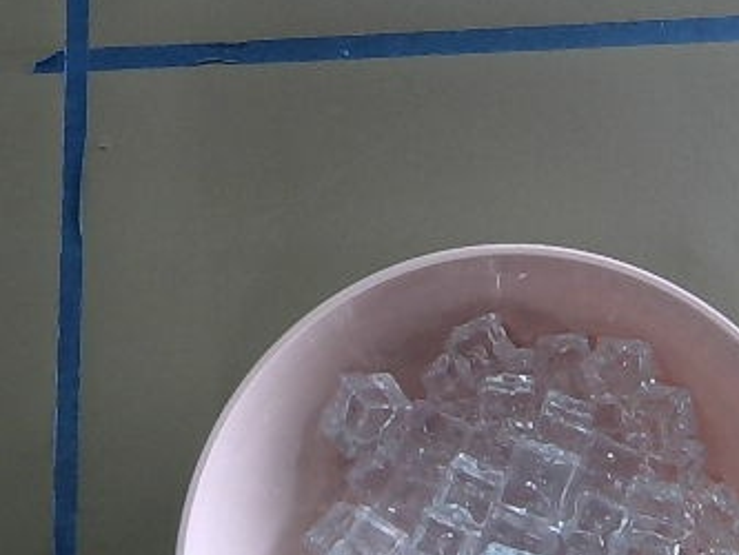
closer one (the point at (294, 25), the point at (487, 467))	the point at (487, 467)
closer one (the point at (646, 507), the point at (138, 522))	the point at (646, 507)
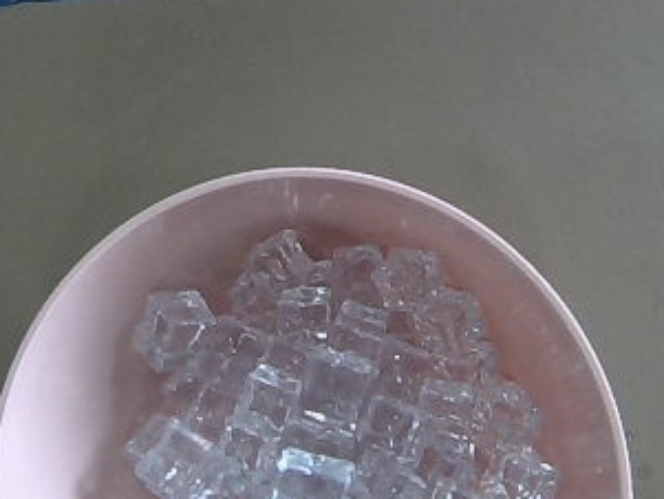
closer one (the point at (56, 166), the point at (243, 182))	the point at (243, 182)
